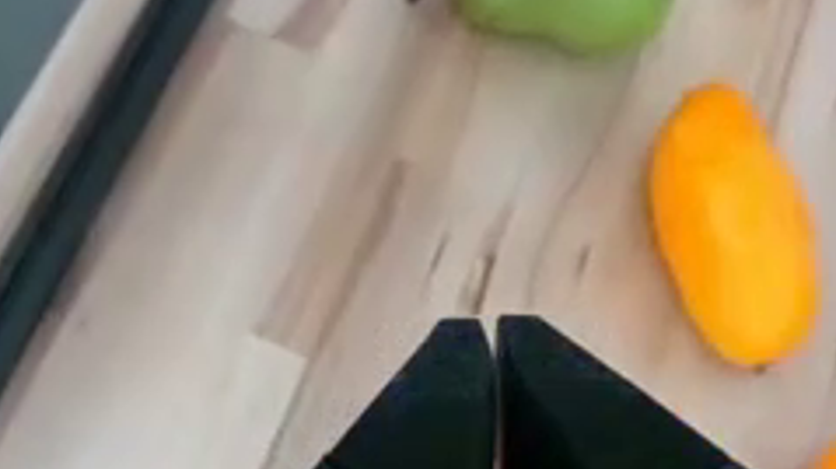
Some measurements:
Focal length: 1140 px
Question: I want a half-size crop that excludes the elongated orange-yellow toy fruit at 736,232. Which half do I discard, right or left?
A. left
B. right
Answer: B

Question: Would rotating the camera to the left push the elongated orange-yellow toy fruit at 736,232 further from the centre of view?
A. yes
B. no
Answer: A

